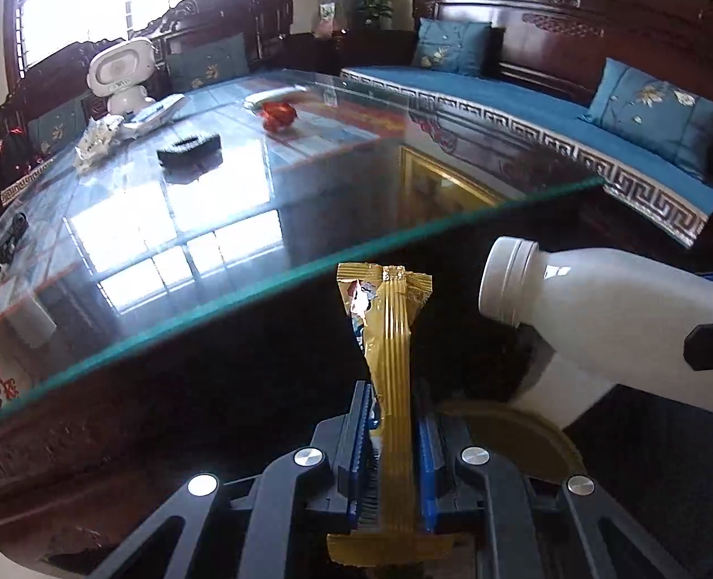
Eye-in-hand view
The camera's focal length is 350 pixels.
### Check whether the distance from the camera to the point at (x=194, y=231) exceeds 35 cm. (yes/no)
no

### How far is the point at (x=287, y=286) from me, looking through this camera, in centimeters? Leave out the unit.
20.8

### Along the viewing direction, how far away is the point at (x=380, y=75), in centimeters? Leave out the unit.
135.0

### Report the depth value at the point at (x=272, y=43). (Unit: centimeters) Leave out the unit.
183.1

